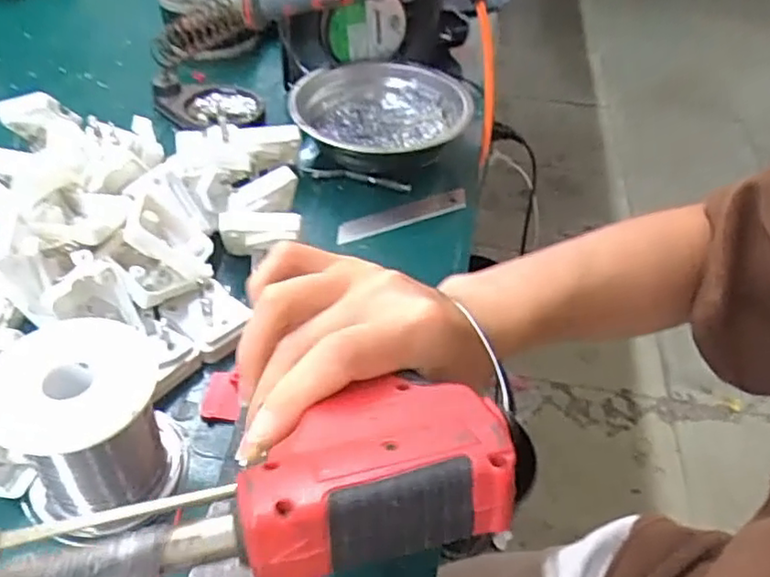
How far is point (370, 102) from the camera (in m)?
0.457
